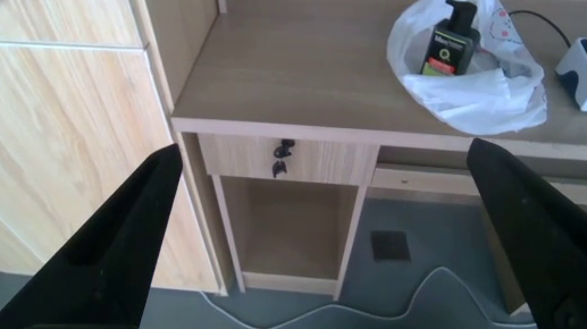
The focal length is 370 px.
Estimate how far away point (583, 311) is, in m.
0.078
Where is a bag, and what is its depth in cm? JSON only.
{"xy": [488, 101], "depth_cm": 48.0}
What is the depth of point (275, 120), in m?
0.535
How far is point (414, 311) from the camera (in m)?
1.000
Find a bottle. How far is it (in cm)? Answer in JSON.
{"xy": [455, 38], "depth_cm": 52.5}
